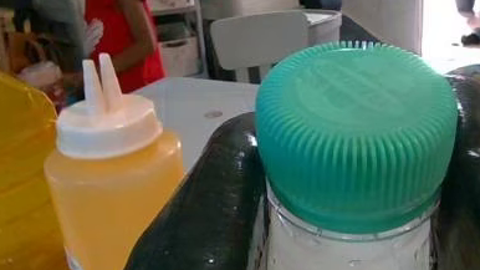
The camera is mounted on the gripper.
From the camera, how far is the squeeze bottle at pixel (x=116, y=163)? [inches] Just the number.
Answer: 7.2
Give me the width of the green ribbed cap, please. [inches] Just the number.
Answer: 1.1
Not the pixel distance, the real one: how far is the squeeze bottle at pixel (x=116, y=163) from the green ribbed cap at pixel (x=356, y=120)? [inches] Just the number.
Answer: 5.5
